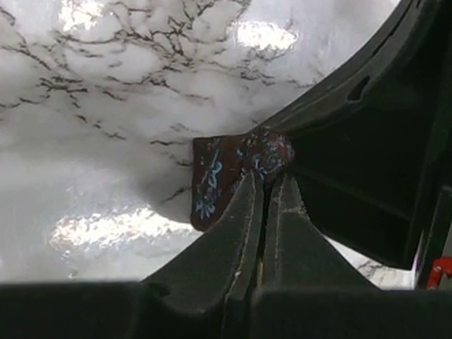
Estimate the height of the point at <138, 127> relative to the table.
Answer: Its height is 0.0 centimetres.
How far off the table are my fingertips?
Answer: The drop is 6.6 centimetres.
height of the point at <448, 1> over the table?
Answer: It's 11.0 centimetres up.
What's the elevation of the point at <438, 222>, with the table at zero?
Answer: It's 9.8 centimetres up.
